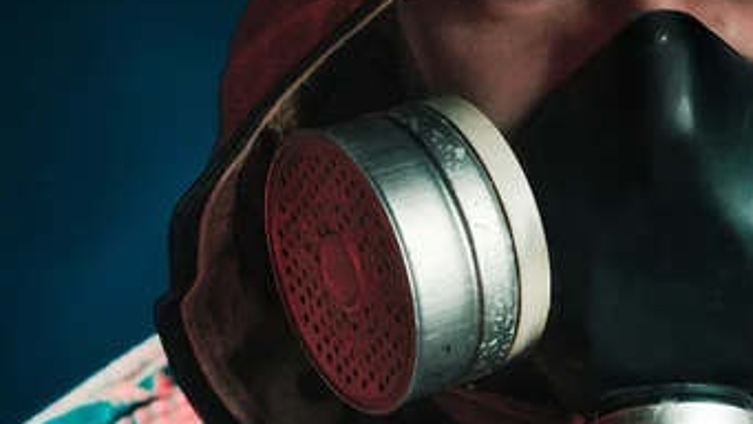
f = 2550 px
Next: overall length of the perforated filter cover @ (341, 272).
83 mm

Now find how far the perforated filter cover @ (341, 272) is from the black rubber mask @ (670, 250).
96 mm

